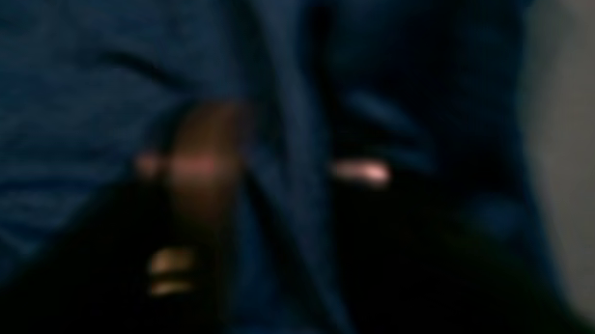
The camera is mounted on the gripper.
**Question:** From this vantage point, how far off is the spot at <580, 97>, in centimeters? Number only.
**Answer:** 10.6

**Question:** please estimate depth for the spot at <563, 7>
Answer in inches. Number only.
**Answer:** 4.1

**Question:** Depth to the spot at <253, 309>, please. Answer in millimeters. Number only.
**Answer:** 98

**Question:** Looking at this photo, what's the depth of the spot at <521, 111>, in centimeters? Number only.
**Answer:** 10.0

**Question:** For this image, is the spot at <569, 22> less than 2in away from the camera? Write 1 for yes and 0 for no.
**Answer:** 0

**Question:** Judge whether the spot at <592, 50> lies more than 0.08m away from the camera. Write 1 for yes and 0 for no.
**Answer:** 1

